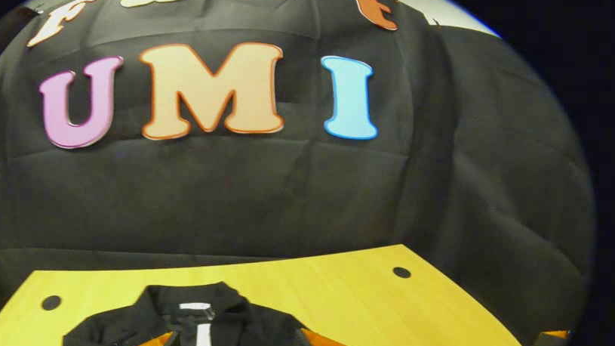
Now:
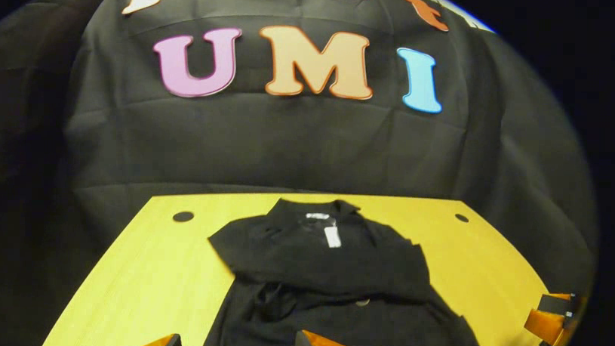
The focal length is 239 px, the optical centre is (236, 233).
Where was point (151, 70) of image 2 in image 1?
[36, 116]
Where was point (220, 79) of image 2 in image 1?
[97, 125]
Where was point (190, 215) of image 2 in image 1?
[58, 301]
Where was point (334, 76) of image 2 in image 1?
[231, 106]
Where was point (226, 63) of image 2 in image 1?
[103, 102]
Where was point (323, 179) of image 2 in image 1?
[226, 240]
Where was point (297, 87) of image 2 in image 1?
[183, 126]
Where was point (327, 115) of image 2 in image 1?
[224, 158]
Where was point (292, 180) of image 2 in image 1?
[188, 244]
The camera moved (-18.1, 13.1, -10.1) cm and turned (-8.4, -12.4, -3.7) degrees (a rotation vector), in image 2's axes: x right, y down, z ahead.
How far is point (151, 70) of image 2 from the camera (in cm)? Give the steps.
Same point in image 1: (36, 116)
Lens distortion: too large to triangulate
Depth by eye ~ 59.1 cm
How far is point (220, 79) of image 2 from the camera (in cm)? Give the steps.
Same point in image 1: (97, 125)
Lens distortion: too large to triangulate
Depth by eye ~ 59.7 cm
